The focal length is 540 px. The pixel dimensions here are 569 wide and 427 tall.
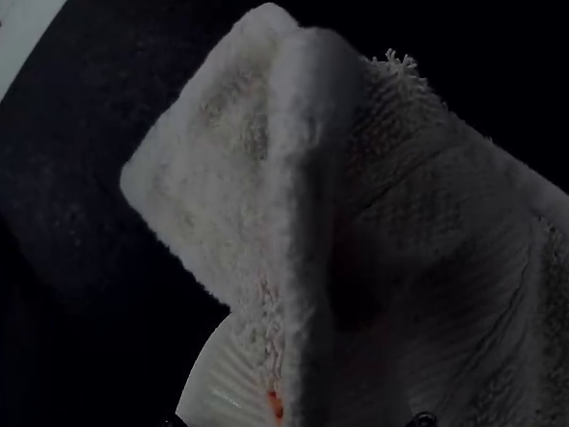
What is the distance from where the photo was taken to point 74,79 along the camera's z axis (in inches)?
12.31

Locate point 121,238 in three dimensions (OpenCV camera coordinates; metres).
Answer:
(-0.079, 0.012, 0.248)

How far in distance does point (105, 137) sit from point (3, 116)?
164mm

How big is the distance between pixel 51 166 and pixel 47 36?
13.3cm

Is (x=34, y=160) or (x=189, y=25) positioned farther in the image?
(x=34, y=160)

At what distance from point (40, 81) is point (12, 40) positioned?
0.156 metres

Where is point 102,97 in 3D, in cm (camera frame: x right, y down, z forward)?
(-10.6, -6.7, 28.7)

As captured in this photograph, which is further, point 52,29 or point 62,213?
point 52,29

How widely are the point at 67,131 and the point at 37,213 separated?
54 millimetres

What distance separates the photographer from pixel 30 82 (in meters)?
0.353

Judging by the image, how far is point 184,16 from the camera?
0.266m

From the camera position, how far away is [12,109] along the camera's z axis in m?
0.360

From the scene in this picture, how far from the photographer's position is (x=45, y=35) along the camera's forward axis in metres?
0.363

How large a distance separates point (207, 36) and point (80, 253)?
0.429 feet

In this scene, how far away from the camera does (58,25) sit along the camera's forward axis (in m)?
0.354

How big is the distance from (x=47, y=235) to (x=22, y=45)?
0.230m

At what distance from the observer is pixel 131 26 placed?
0.292m

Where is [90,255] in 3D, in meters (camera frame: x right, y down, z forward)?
(-0.100, 0.022, 0.259)

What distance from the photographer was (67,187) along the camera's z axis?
0.285 metres

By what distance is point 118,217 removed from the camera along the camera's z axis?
253 millimetres

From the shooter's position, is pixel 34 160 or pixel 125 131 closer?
pixel 125 131
